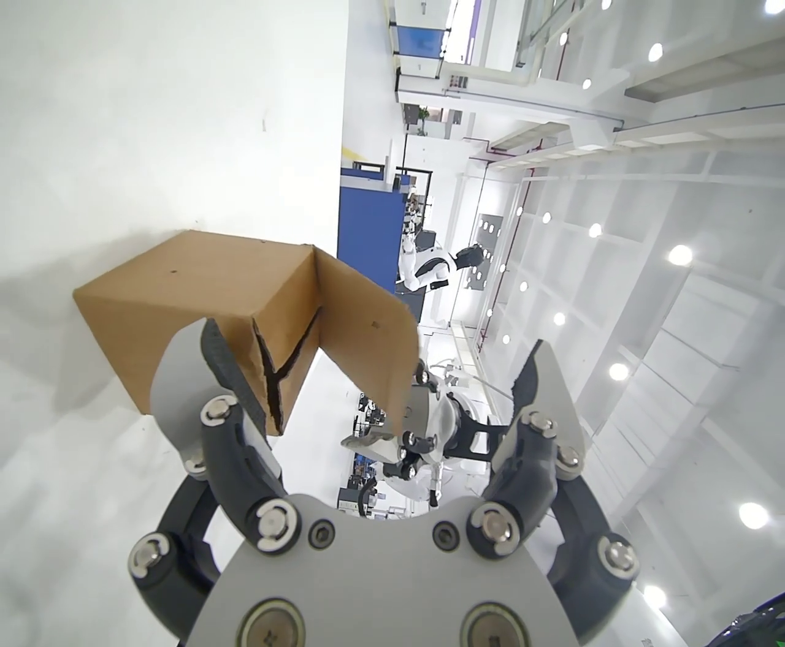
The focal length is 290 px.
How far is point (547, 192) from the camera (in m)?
6.32
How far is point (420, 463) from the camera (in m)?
0.23
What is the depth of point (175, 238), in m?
0.17
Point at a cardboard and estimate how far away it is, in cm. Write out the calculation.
Location: (279, 302)
Opposite edges: (81, 313), (417, 356)
Size in pixels = √((417 − 81)² + (356 − 313)²) = 339 px
Physical size ≈ 15.2 cm
Distance from the camera = focal length × physical size ÷ size in pixels = 290 × 15.2 ÷ 339 = 13.0 cm
